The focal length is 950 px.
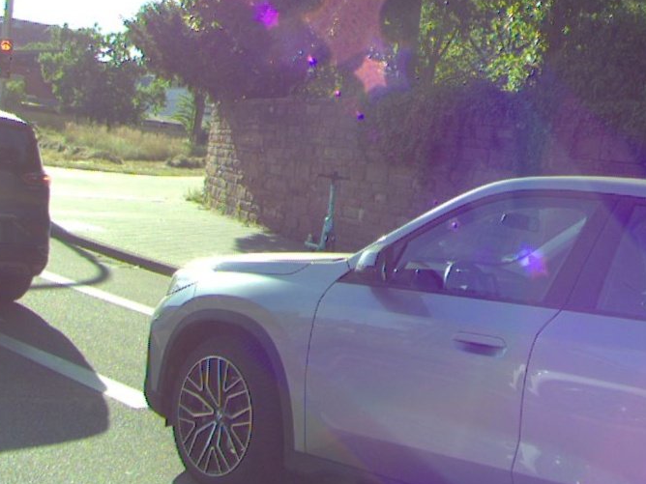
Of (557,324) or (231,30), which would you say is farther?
(231,30)

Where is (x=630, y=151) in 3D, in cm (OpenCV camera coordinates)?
(359, -102, 1085)

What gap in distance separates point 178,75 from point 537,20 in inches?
313

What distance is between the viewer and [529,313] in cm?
350

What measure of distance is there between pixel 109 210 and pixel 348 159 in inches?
245

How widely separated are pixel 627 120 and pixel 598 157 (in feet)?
1.88

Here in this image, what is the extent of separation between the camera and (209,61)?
19603 millimetres

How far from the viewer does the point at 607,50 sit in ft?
37.8

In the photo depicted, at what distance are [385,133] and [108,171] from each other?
19.6 meters

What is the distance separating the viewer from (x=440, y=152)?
1324cm

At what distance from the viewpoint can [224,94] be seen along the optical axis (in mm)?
20019

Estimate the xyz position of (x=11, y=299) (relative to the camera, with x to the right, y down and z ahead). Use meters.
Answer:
(-2.68, 0.47, 8.60)

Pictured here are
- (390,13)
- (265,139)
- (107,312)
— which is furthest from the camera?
(265,139)

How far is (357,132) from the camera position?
572 inches

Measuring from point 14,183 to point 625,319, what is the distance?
5731mm

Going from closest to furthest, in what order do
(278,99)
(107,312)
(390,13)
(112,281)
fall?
(107,312)
(112,281)
(390,13)
(278,99)

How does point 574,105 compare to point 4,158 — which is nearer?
point 4,158

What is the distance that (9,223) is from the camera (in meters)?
7.82

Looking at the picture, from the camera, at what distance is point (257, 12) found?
18.7 metres

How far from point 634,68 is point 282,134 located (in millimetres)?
7541

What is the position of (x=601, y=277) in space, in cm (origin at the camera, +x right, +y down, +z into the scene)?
(101, 13, 340)

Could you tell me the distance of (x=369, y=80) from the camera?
49.6 feet

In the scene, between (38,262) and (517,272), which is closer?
(517,272)
